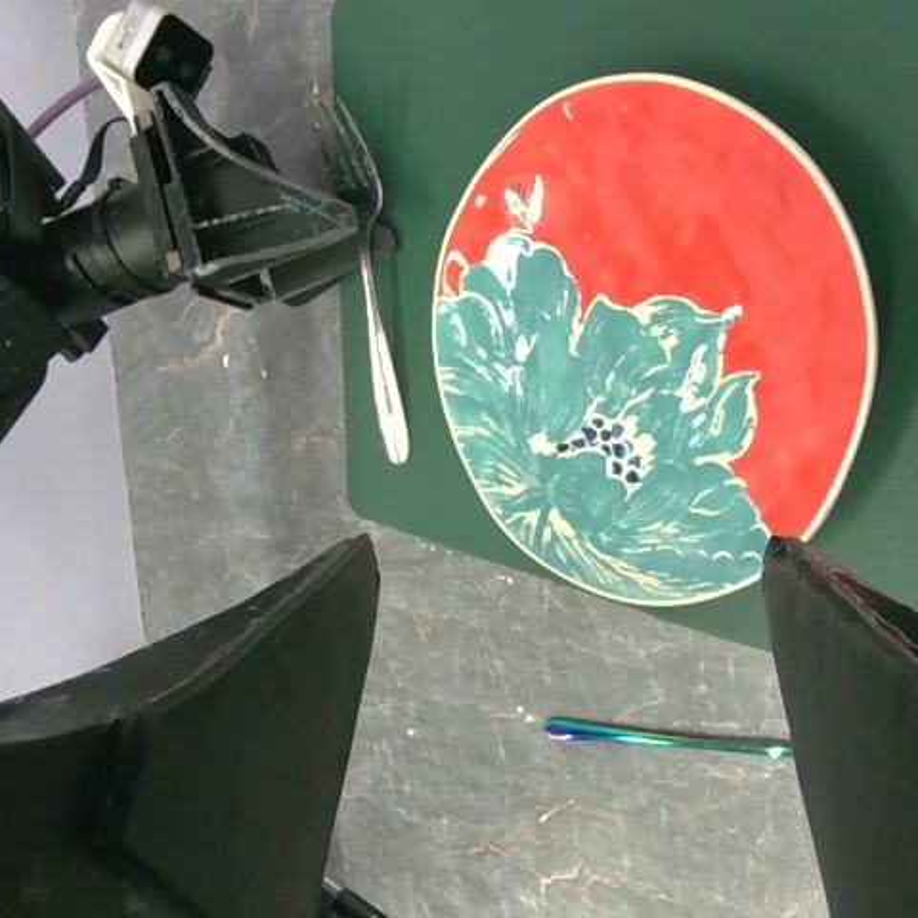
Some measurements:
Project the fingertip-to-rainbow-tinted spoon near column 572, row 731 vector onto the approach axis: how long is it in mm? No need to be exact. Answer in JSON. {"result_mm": 84}
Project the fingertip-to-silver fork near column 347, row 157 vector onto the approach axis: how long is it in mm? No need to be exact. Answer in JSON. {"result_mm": 346}
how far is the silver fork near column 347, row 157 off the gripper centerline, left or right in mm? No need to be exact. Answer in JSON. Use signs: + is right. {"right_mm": -129}
